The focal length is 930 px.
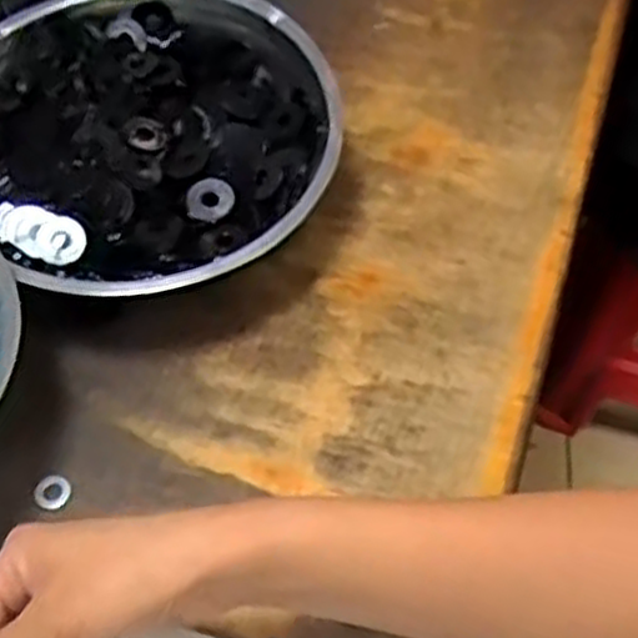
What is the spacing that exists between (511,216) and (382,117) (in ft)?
0.424

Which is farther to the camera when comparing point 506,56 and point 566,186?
point 506,56

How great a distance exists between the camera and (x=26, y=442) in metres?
0.526

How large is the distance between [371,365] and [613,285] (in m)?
0.672

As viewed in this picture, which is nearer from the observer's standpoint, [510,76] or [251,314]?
[251,314]

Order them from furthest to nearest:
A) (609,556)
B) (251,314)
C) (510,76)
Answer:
(510,76) > (251,314) > (609,556)

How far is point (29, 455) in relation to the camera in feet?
1.719

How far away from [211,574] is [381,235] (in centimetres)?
31.3

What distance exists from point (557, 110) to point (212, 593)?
0.475m

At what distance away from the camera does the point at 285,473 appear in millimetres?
515

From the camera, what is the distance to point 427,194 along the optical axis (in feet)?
2.104

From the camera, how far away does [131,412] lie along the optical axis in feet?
1.774

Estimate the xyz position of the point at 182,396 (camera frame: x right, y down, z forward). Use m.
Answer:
(-0.080, 0.046, 0.548)

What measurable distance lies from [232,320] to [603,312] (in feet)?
2.377

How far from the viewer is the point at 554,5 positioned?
30.09 inches

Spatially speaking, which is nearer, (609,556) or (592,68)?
(609,556)

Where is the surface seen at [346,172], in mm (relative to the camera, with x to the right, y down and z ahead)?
(19, -100, 648)

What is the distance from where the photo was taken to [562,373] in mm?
1271

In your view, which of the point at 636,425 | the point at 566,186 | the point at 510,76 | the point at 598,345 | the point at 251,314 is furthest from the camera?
the point at 636,425

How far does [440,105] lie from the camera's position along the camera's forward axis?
2.277ft

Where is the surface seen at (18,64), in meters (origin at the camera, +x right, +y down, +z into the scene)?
(-0.202, -0.171, 0.640)

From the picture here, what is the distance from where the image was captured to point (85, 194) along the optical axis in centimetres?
60.7
